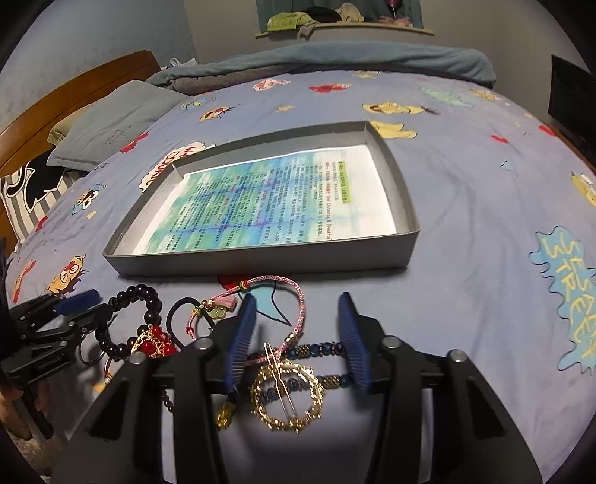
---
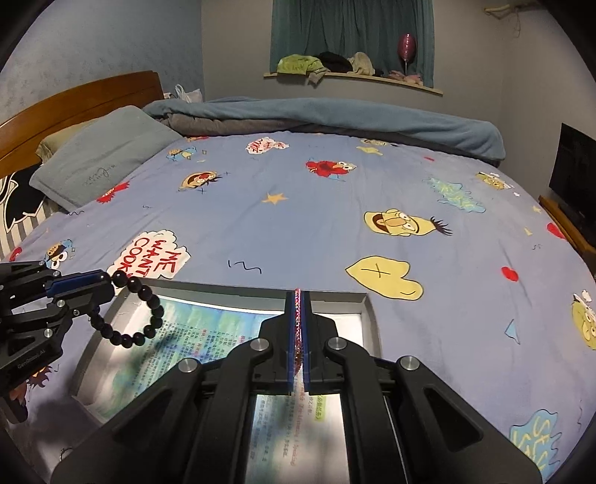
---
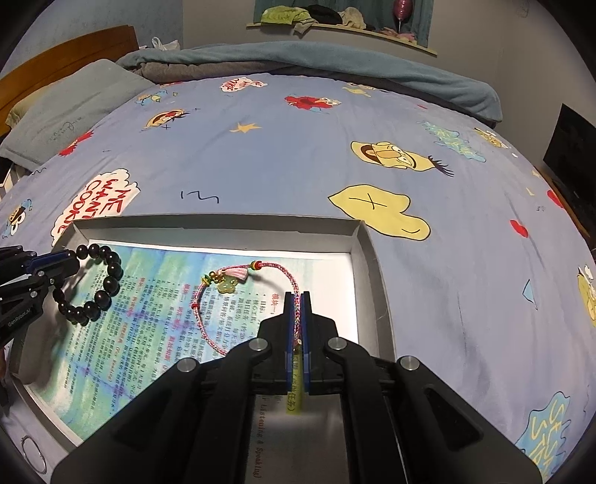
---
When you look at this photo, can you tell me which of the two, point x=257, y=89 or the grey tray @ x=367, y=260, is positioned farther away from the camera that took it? point x=257, y=89
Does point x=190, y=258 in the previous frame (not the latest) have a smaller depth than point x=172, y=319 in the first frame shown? No
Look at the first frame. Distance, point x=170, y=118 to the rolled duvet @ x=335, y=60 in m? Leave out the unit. 0.733
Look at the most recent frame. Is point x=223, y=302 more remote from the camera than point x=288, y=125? No
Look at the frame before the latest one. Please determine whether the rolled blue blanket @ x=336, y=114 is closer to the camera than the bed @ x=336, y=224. No
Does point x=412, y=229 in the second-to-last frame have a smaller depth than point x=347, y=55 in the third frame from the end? Yes
